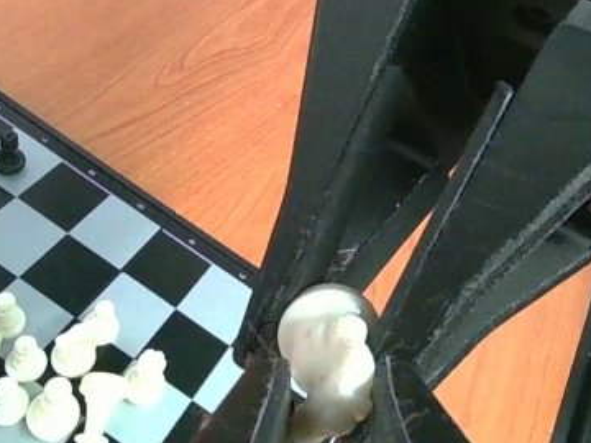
- open gripper how much for the black square @ <163, 266> in centimetres? Use a full sentence.
- The physical width of the black square @ <163, 266> comes out to 3 cm.
- I'd like to know which is nearer the camera: the black square @ <163, 266> or the white pawn @ <7, 404>. Use a full sentence.
- Looking at the black square @ <163, 266> and the white pawn @ <7, 404>, the camera sits closer to the white pawn.
